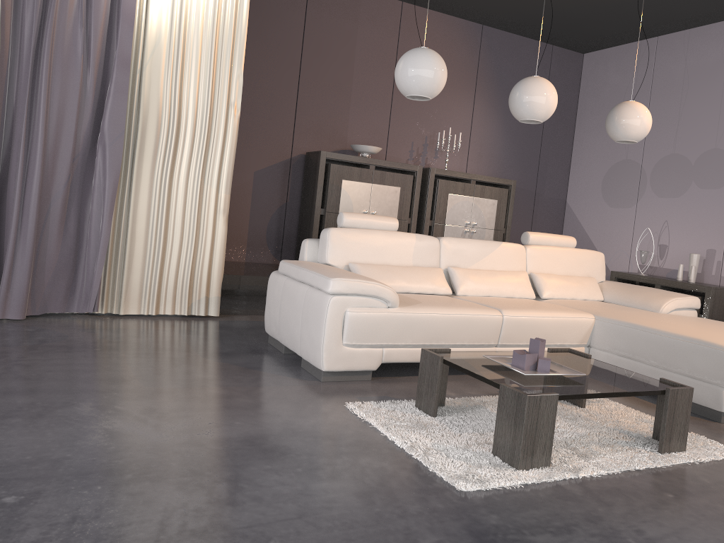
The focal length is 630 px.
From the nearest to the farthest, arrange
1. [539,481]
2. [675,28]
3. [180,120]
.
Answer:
[539,481] → [180,120] → [675,28]

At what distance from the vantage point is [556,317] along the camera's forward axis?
3.71 metres

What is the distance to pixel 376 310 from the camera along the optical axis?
3.18m

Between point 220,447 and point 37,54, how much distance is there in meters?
2.82

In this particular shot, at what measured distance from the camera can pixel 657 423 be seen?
2.72m

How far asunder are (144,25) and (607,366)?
3.46 meters

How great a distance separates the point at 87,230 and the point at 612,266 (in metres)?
5.25

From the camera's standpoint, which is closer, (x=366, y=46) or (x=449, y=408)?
(x=449, y=408)

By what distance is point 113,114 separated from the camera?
3.93 metres

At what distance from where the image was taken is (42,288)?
3880mm

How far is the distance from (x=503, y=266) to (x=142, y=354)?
7.93ft

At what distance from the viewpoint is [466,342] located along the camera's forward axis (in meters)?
3.45

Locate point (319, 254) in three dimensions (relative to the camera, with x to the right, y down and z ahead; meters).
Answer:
(-0.26, 0.08, 3.84)

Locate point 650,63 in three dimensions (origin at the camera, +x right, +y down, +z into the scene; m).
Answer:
(3.01, -1.84, 6.52)

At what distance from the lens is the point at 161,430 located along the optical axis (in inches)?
89.0

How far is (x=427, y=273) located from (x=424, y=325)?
2.22 ft

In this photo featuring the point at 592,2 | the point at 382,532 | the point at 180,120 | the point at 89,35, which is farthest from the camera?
the point at 592,2

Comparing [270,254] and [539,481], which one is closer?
[539,481]

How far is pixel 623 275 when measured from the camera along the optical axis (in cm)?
612

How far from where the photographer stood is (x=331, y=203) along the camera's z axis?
18.5ft

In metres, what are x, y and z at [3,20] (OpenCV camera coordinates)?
(-2.07, -1.27, 3.61)

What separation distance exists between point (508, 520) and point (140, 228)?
317 cm

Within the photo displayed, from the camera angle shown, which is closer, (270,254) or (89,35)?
(89,35)
